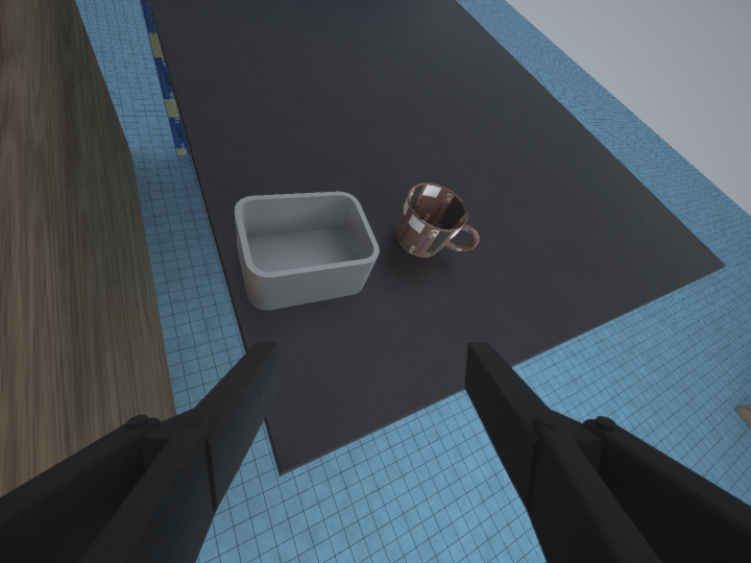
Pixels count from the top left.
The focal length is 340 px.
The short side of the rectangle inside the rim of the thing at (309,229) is 104 mm.
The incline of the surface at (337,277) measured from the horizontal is 90 deg.
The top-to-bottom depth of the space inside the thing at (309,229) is 68 mm.
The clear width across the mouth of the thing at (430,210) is 90 mm.
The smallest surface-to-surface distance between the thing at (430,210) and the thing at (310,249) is 72 mm.
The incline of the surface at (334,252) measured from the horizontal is 0 deg.
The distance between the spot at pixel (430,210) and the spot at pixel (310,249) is 211 mm.
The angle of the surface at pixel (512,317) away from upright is 90 deg.
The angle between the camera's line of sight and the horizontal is 54 deg.
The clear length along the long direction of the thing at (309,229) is 143 mm.
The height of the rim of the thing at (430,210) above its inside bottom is 72 mm.
